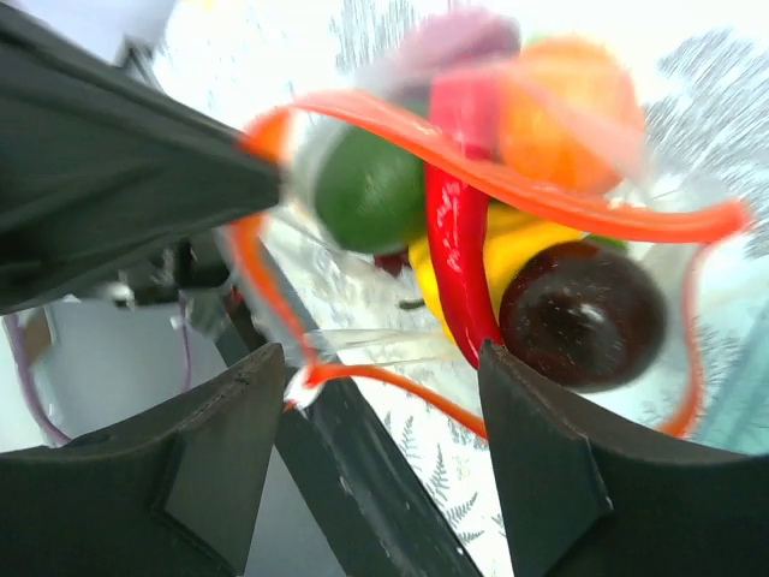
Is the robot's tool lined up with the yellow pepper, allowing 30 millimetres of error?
no
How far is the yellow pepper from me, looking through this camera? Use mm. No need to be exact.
approx. 209 millimetres
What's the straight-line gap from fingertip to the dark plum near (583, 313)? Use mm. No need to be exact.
approx. 77 millimetres
